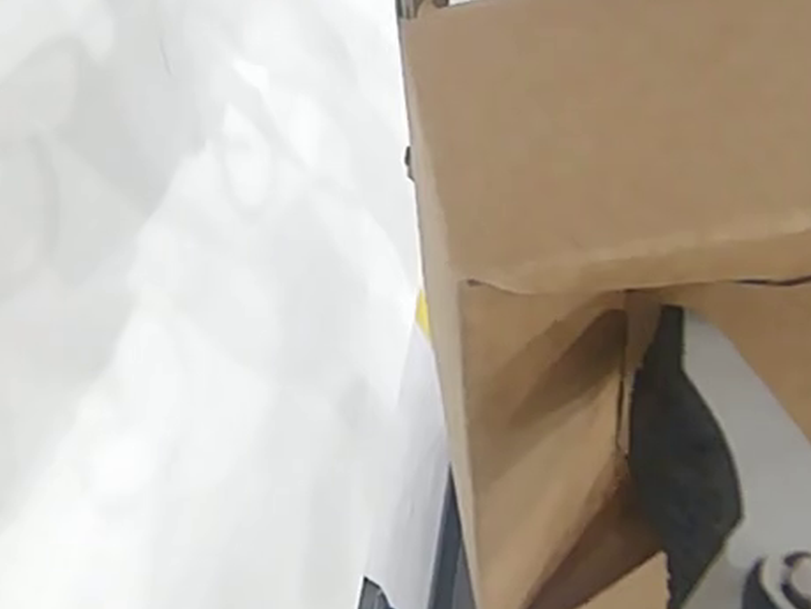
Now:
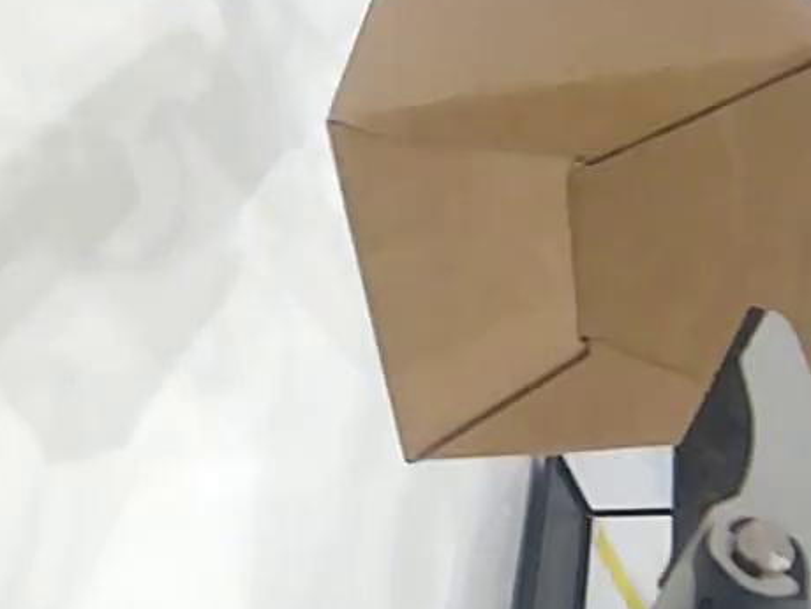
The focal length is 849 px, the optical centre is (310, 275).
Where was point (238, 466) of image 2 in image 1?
[143, 466]
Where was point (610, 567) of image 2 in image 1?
hidden
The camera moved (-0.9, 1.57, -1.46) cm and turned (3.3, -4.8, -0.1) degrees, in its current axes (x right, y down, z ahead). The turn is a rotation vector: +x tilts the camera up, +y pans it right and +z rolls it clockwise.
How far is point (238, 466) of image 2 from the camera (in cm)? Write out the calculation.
Same point in image 1: (143, 466)
Lens distortion: small
With the camera's turn undone = (143, 466) rotated by (-3.3, 4.8, 0.1) degrees = (214, 515)
Parallax in y = 515 − 466 = 49 px
Pixels from centre = 515 − 275 = 240 px
Depth = (focal length × move down − pixels from centre × move ahead) / parallax = (849 × 1.57 − 240 × (-1.46)) / 49 = (1332.93 − (-350.4)) / 49 = 1683.33 / 49 = 34.4 cm
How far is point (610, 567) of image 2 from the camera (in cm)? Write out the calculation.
Same point in image 1: hidden, so can't triangulate
Estimated depth ≈ 269.9 cm
